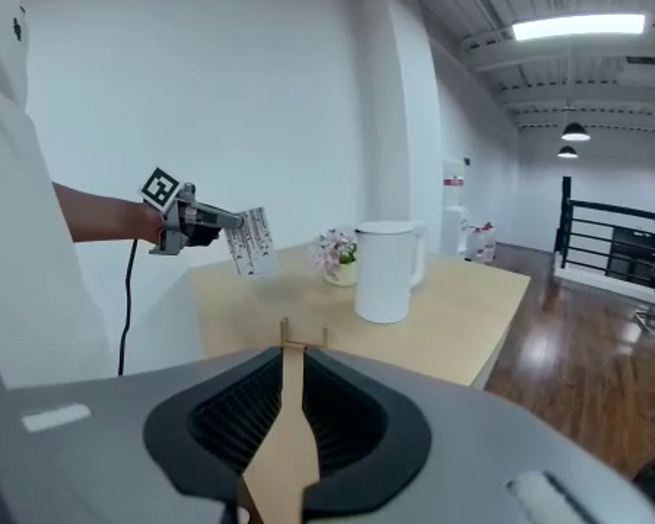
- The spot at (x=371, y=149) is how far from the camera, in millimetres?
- 1414 mm
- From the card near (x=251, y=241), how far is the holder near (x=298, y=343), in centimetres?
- 23.3 cm
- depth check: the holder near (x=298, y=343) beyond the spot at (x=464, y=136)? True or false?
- false
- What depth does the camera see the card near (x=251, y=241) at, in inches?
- 16.1 in
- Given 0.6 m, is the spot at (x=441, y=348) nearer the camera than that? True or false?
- true
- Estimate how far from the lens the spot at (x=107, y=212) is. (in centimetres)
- 26.0 cm
